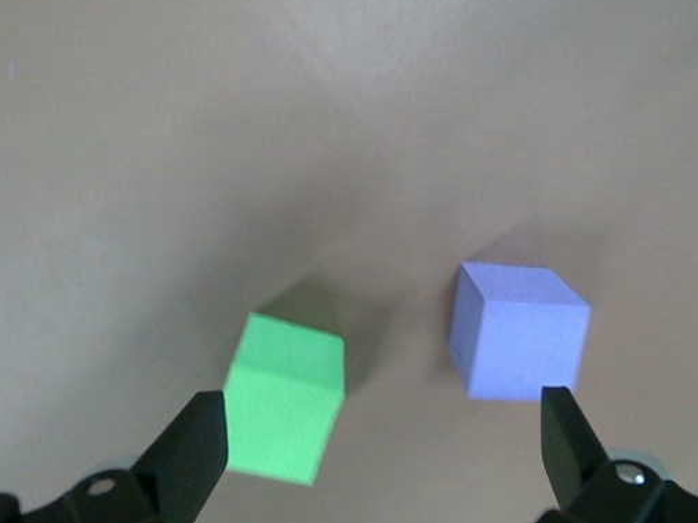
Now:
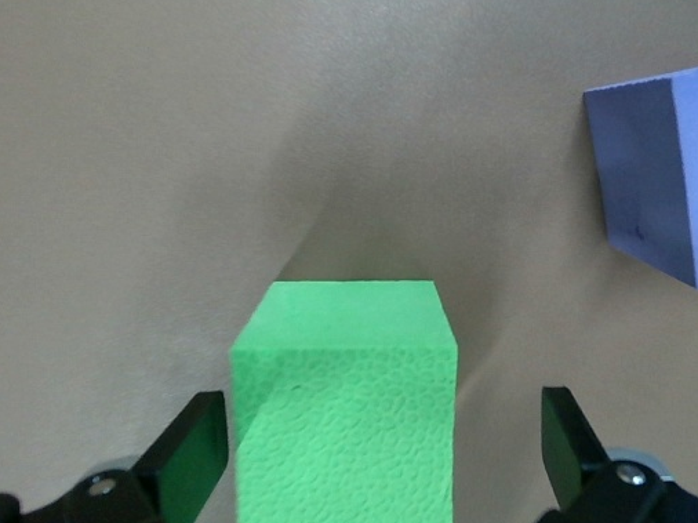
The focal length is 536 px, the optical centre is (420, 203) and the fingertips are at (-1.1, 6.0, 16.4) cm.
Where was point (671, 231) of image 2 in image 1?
[466, 362]
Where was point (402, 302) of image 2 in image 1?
[323, 354]
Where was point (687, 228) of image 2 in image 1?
[472, 366]
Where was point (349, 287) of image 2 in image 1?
[296, 331]
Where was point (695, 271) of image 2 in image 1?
[469, 387]
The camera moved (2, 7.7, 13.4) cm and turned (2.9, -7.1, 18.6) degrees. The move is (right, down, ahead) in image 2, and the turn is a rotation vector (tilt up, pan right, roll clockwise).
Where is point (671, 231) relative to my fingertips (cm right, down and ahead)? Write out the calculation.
Same point in image 1: (466, 362)
Lens distortion: small
With the camera's turn undone = (466, 362) rotated by (-2.9, 7.1, -18.6) degrees = (589, 361)
Disparity in y = 361 - 231 = 130 px
Pixels from centre = 361 - 203 = 158 px
Depth = (focal length × move down - pixels from centre × move ahead) / disparity = (536 × 7.7 - 158 × 13.4) / 130 = (4127.2 - 2117.2) / 130 = 2010 / 130 = 15.5 cm
Right of the camera = (x - centre x) × depth / focal length = (671 - 420) × 15.5 / 536 = 7.3 cm
Down from the camera = (y - centre y) × depth / focal length = (231 - 203) × 15.5 / 536 = 0.8 cm
From the fingertips = (right, down, depth) - fingertips = (7.3, 0.8, 15.5) - (-1.1, 6.0, 16.4) = (8.4, -5.2, -0.9) cm
Is that point where the fingertips would close? no
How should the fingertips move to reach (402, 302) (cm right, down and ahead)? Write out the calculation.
Same point in image 1: (323, 354)
Lens distortion: small
With the camera's turn undone = (323, 354) rotated by (-2.9, 7.1, -18.6) degrees = (446, 395)
Disparity in y = 395 - 302 = 93 px
Pixels from centre = 395 - 203 = 192 px
Depth = (focal length × move down - pixels from centre × move ahead) / disparity = (536 × 7.7 - 192 × 13.4) / 93 = (4127.2 - 2572.8) / 93 = 1554.4 / 93 = 16.7 cm
Right of the camera = (x - centre x) × depth / focal length = (402 - 420) × 16.7 / 536 = -0.6 cm
Down from the camera = (y - centre y) × depth / focal length = (302 - 203) × 16.7 / 536 = 3.1 cm
From the fingertips = (right, down, depth) - fingertips = (-0.6, 3.1, 16.7) - (-1.1, 6.0, 16.4) = (0.5, -2.9, 0.3) cm
Is that point where the fingertips would close? no
